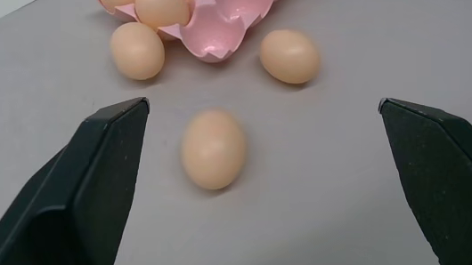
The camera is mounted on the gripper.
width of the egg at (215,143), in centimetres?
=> 3.8 centimetres.
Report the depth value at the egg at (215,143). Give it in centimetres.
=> 19.6 centimetres.
